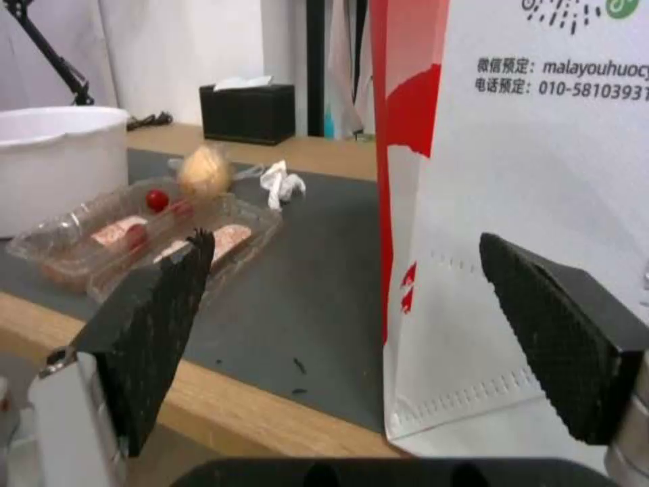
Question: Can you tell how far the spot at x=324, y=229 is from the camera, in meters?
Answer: Approximately 0.441 meters

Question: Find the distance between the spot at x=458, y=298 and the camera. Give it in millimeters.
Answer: Approximately 165 millimeters

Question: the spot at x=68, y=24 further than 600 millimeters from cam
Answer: Yes

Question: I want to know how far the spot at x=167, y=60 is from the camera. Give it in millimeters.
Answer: Approximately 987 millimeters

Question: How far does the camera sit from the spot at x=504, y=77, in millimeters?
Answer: Approximately 137 millimeters

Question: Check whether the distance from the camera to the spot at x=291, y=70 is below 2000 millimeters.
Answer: Yes

